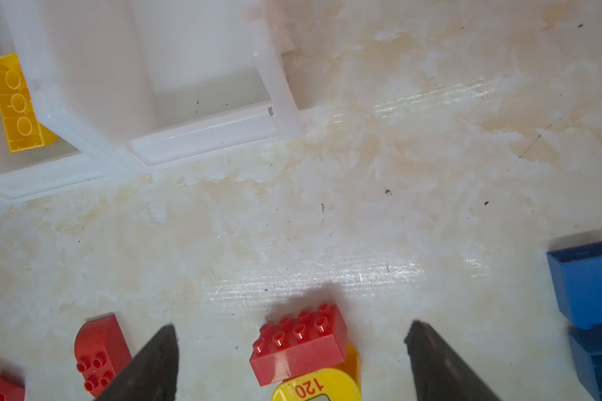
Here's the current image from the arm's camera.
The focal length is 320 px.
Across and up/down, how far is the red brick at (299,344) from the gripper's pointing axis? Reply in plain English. In the gripper's frame, pointing the fingers straight at the red brick at (299,344) calls for a shift of 0.6 centimetres right and 11.0 centimetres down.
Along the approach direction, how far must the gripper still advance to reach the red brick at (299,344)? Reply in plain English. The gripper's remaining advance to be level with the red brick at (299,344) is 7.7 centimetres.
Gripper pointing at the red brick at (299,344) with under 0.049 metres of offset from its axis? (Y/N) N.
